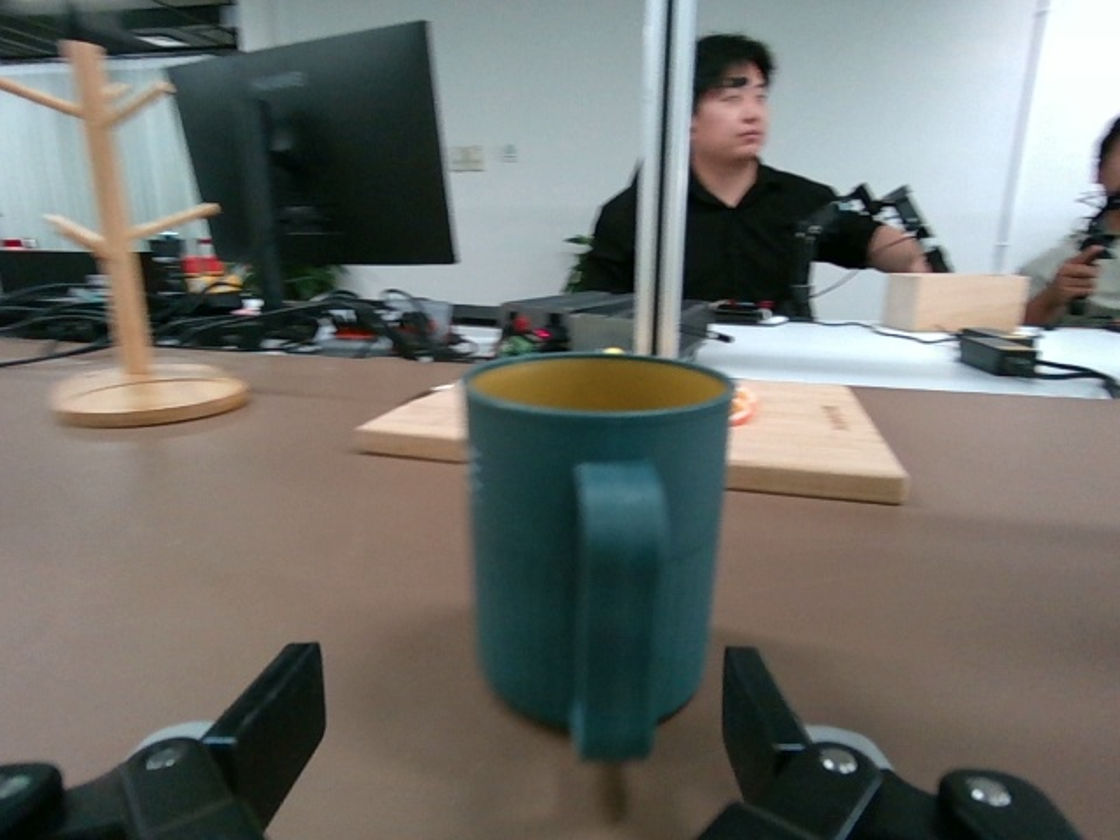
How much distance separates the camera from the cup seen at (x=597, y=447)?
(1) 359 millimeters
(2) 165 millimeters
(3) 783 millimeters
(2) 165 millimeters
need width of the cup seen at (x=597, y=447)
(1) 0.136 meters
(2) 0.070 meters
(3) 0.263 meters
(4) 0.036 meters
(2) 0.070 meters
